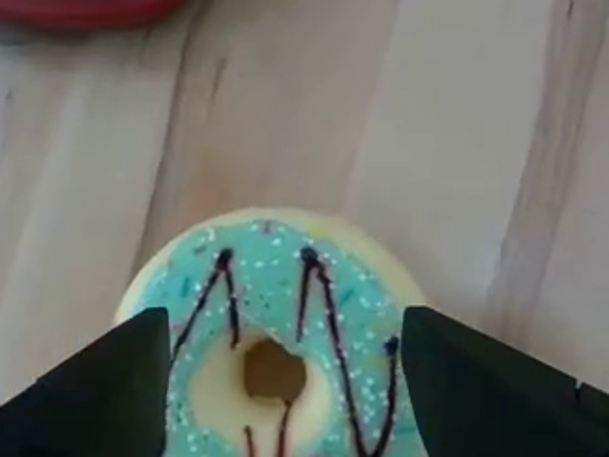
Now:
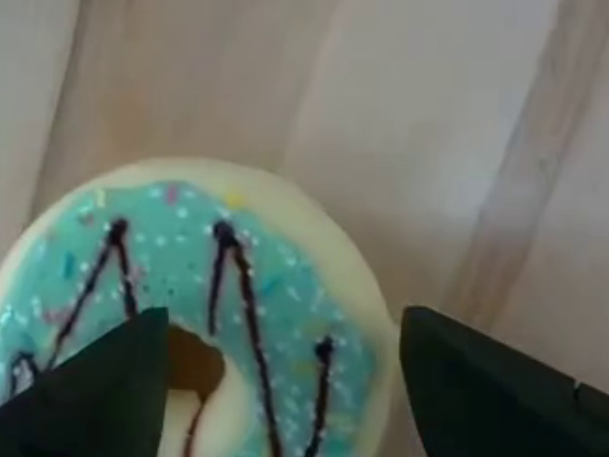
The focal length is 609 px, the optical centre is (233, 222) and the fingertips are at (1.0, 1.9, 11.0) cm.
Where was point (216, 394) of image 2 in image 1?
[304, 390]
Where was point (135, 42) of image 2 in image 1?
[219, 126]
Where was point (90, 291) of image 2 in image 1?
[202, 306]
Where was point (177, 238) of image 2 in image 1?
[272, 262]
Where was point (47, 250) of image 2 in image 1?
[168, 274]
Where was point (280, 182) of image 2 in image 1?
[343, 226]
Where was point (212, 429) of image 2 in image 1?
[302, 419]
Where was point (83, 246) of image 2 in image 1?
[197, 270]
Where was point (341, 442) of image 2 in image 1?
[410, 425]
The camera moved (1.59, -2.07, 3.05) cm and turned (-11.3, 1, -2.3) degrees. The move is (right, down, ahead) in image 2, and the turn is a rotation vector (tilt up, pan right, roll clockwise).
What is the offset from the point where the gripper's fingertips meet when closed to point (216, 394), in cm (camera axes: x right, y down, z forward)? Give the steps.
In image 1: (304, 390)
Lens distortion: small
Corrected for the turn = (304, 390) rotated by (11.3, -1, 2.3) degrees = (287, 268)
Shift in y = 268 - 394 = -126 px
Pixels from centre = 268 - 222 = 46 px
Depth = (focal length · move down - pixels from centre · move ahead) / shift = (609 · (-2.07) - 46 · 3.05) / (-126) = (-1260.63 - 140.3) / (-126) = -1400.93 / (-126) = 11.1 cm
Right of the camera = (x - centre x) · depth / focal length = (216 - 233) · 11.1 / 609 = -0.3 cm
Down from the camera = (y - centre y) · depth / focal length = (394 - 222) · 11.1 / 609 = 3.1 cm
From the fingertips = (right, down, depth) - fingertips = (-0.3, 3.1, 11.1) - (1.0, 1.9, 11.0) = (-1.3, 1.2, 0.1) cm
Would the fingertips close on that exact spot? maybe
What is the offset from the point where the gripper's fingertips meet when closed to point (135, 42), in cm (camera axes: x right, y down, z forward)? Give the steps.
In image 1: (219, 126)
Lens distortion: small
Corrected for the turn = (219, 126) rotated by (11.3, -1, 2.3) degrees = (214, -4)
Shift in x = 214 - 135 = 79 px
Pixels from centre = 214 - 233 = -19 px
Depth = (focal length · move right - pixels from centre · move ahead) / shift = (609 · 1.59 - (-19) · 3.05) / 79 = (968.31 - (-57.95)) / 79 = 1026.26 / 79 = 13.0 cm
Right of the camera = (x - centre x) · depth / focal length = (135 - 233) · 13.0 / 609 = -2.1 cm
Down from the camera = (y - centre y) · depth / focal length = (42 - 222) · 13.0 / 609 = -3.8 cm
From the fingertips = (right, down, depth) - fingertips = (-2.1, -3.8, 13.0) - (1.0, 1.9, 11.0) = (-3.1, -5.7, 2.0) cm
Would the fingertips close on that exact spot? no
